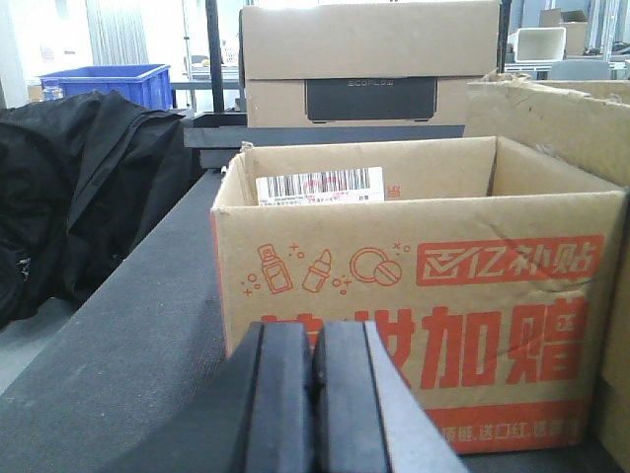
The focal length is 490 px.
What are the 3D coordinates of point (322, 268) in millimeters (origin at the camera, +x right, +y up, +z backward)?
(4, -16, -249)

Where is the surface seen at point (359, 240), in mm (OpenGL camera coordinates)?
(22, -2, -244)

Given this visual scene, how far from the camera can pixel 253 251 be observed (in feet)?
0.805

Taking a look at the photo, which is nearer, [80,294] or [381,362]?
[381,362]

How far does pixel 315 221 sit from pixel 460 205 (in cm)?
7.1

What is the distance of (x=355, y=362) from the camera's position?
0.288ft

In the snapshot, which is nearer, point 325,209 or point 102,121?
point 325,209

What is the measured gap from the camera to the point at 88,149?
40.26 inches

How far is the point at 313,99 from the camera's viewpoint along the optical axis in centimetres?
87.7

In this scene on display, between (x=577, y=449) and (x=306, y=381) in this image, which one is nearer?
(x=306, y=381)

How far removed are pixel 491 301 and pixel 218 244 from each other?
0.473 ft

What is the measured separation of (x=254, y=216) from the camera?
0.784 ft

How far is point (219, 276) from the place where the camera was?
0.253m

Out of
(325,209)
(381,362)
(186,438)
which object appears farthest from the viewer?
(325,209)

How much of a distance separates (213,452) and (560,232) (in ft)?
0.752

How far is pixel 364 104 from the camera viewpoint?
34.74 inches

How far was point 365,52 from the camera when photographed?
0.850 meters

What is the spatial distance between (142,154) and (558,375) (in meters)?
0.913

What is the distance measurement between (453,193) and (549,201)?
15.4 centimetres

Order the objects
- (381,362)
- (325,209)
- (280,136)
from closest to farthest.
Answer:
(381,362) < (325,209) < (280,136)

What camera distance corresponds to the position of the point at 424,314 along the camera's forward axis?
26.1 centimetres

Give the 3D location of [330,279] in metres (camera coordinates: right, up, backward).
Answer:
(0.008, -0.022, -0.252)

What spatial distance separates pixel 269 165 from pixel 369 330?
0.957 ft
